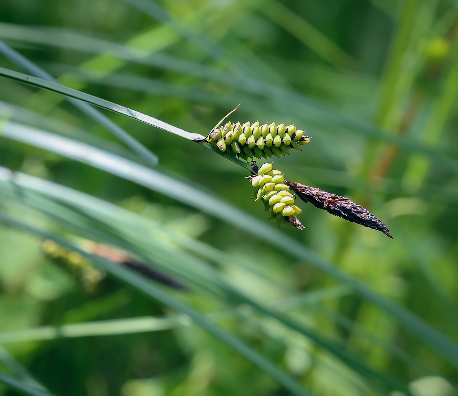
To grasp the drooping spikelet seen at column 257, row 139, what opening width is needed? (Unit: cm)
0.6
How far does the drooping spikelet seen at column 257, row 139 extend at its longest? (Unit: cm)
1.9
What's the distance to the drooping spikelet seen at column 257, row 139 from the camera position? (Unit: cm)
10.8
